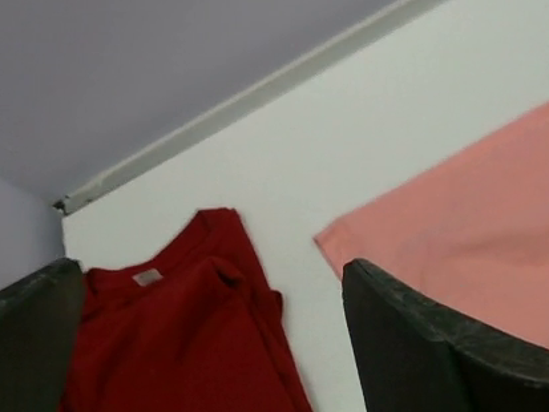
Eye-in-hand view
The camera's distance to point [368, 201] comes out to 48.2 centimetres.
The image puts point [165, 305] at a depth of 45.2 centimetres.
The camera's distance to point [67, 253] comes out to 58.6 centimetres.
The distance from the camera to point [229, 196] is 54.1 centimetres.
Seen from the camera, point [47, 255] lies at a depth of 60.1 centimetres.
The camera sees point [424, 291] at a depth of 42.7 centimetres.
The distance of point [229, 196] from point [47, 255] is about 24.3 centimetres.
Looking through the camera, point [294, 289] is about 46.9 centimetres away.
